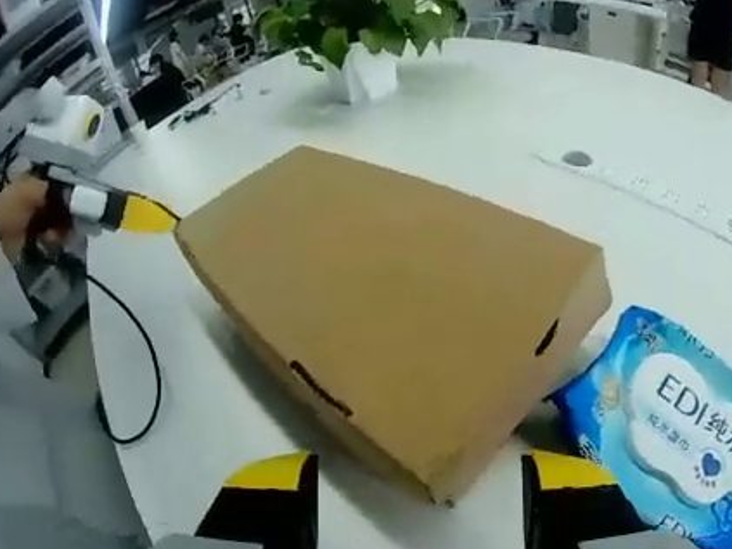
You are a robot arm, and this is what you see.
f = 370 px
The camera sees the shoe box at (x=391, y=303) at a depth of seventeen centimetres.
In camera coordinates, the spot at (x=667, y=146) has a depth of thirty-six centimetres.
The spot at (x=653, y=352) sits seventeen centimetres from the camera.
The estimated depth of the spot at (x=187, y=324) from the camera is thirty-six centimetres.
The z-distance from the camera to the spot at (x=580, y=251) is sixteen centimetres.
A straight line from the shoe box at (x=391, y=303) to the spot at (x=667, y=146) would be forty-nine centimetres long.
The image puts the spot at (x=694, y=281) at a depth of twenty-two centimetres.
